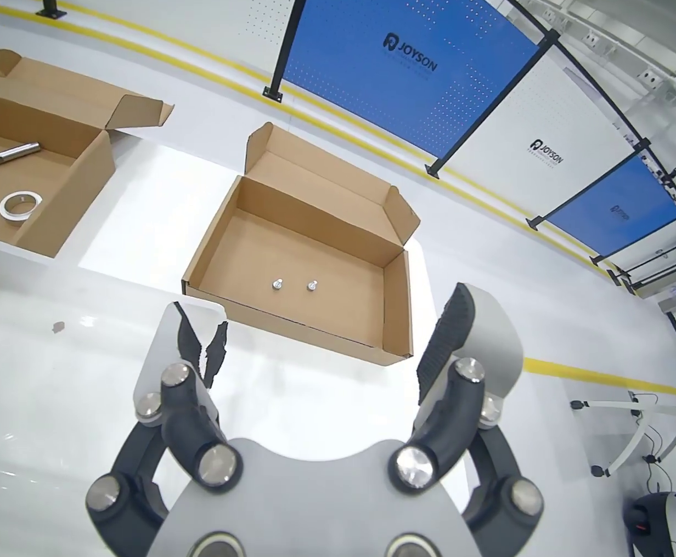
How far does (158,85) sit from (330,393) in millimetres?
1618

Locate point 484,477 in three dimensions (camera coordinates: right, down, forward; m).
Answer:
(0.041, 0.056, 0.074)

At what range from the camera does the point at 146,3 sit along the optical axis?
113.1 cm

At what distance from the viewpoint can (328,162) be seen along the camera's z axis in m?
0.563

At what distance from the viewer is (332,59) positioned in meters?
1.380

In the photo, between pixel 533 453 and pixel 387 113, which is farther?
pixel 387 113

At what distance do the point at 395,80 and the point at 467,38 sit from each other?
0.412 metres

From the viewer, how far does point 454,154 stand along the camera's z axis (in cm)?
184.3

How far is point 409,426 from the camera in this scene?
1.268 ft

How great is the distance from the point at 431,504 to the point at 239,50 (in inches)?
76.43

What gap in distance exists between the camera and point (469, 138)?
173.3 centimetres

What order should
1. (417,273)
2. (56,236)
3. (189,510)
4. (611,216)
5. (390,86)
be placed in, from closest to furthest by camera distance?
(189,510) → (56,236) → (417,273) → (390,86) → (611,216)

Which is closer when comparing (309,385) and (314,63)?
(309,385)

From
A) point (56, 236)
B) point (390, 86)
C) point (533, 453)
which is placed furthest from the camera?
point (390, 86)

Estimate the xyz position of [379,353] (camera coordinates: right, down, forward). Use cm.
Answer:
(5.7, 10.7, 37.7)

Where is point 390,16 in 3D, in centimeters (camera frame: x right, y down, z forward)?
(26.7, -131.9, 120.6)

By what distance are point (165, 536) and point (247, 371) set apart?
299 millimetres

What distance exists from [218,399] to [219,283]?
147 mm

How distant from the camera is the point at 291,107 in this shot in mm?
1546

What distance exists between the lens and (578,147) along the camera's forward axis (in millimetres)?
1708

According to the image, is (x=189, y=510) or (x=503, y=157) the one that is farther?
(x=503, y=157)

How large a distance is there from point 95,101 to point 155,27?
5.018 ft

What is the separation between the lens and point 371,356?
0.387 meters
